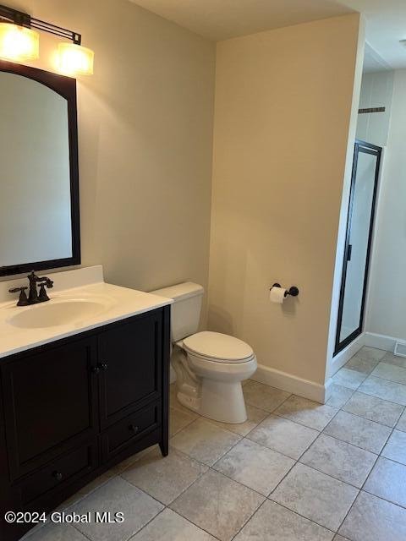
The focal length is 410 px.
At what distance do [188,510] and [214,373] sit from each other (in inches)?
29.9

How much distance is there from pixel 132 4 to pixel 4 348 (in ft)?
6.26

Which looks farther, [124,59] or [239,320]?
[239,320]

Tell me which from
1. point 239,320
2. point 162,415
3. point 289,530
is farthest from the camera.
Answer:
point 239,320

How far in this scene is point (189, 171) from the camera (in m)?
2.81

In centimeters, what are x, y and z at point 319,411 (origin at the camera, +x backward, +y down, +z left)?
(-264, 91, -75)

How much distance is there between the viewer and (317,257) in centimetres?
263

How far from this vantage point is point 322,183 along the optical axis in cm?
253

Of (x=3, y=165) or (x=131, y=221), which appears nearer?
(x=3, y=165)

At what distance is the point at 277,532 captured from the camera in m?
1.71

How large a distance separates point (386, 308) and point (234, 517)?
2469 mm

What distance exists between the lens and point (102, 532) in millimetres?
1686

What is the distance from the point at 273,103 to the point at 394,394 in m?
2.15

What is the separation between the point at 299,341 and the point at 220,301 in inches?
26.9

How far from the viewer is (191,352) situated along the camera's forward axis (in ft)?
8.09

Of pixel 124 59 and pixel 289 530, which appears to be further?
pixel 124 59

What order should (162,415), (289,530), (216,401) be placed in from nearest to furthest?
1. (289,530)
2. (162,415)
3. (216,401)

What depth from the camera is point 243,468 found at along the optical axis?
2.09m

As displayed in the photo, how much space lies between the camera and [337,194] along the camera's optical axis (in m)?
2.49

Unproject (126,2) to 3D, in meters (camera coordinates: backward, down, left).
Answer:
(-2.18, -1.42, 0.41)

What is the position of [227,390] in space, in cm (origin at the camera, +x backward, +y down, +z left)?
(-247, 72, -15)

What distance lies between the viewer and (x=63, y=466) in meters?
1.68

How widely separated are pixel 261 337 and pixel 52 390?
5.67 ft
